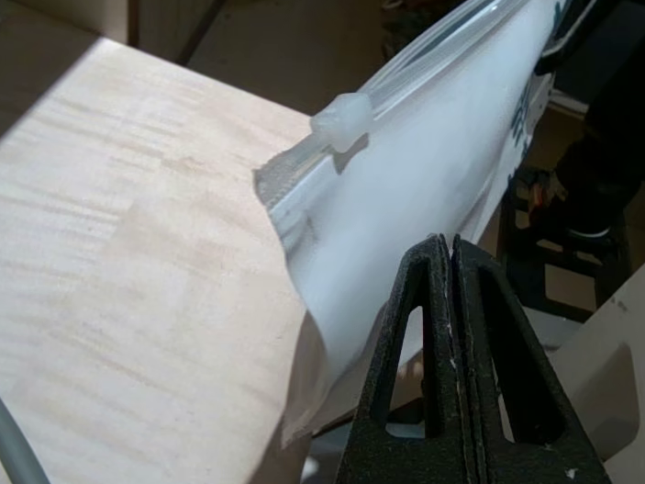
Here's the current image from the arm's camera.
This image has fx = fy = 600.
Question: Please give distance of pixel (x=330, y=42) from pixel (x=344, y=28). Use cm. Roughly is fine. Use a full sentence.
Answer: Pixel (x=330, y=42) and pixel (x=344, y=28) sit about 10 centimetres from each other.

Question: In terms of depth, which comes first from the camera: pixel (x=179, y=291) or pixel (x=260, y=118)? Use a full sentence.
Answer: Checking pixel (x=179, y=291) against pixel (x=260, y=118), the one with less depth is pixel (x=179, y=291).

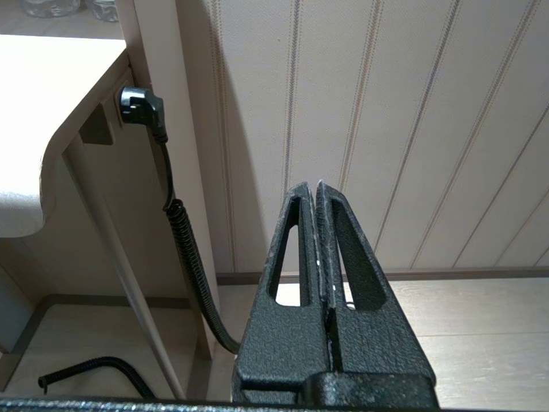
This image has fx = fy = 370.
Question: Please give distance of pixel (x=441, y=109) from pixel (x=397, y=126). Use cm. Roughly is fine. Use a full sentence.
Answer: Pixel (x=441, y=109) and pixel (x=397, y=126) sit about 8 centimetres from each other.

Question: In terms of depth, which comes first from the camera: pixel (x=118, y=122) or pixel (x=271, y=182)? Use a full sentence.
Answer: Checking pixel (x=118, y=122) against pixel (x=271, y=182), the one with less depth is pixel (x=118, y=122).

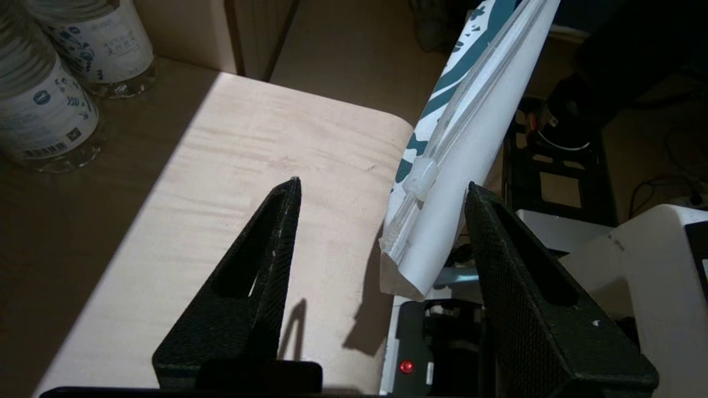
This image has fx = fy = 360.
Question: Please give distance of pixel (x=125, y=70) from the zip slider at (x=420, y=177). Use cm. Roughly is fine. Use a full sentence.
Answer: Pixel (x=125, y=70) and the zip slider at (x=420, y=177) sit about 28 centimetres from each other.

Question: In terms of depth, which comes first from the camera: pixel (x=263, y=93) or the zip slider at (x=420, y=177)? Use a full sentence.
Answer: Checking pixel (x=263, y=93) against the zip slider at (x=420, y=177), the one with less depth is the zip slider at (x=420, y=177).

